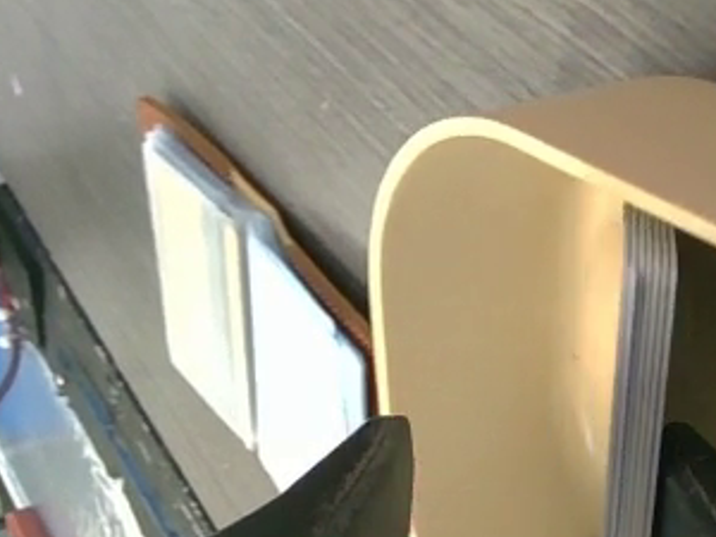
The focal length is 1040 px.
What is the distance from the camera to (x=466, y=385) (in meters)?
0.177

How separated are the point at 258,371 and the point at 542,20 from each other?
0.180 meters

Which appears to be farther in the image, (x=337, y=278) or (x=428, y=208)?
(x=337, y=278)

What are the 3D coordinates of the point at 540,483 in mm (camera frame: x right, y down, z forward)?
(33, 38, 181)

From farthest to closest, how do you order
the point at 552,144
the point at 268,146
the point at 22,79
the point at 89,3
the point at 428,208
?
the point at 22,79 → the point at 89,3 → the point at 268,146 → the point at 428,208 → the point at 552,144

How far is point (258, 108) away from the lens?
0.300 metres

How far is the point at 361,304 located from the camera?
10.96 inches

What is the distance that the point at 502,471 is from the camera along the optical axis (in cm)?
18.1

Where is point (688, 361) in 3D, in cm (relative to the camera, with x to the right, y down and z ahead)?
(4.4, 1.2, 13.3)

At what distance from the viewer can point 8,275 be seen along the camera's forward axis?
0.691 meters

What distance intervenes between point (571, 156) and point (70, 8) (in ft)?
1.170

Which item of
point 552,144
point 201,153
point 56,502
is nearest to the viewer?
point 552,144

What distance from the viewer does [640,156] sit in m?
0.112

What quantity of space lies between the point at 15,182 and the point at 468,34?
1.568 feet

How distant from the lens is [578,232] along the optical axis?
0.166 metres

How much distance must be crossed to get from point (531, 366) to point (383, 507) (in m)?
0.064

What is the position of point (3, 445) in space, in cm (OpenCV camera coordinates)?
(-33.8, 17.4, 107.4)

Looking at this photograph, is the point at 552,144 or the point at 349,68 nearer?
the point at 552,144

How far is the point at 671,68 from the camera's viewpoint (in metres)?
0.155

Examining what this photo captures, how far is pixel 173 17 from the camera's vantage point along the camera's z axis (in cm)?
33.6

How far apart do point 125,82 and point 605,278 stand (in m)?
0.268

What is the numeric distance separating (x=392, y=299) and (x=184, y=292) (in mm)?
207

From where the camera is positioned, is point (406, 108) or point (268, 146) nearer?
point (406, 108)
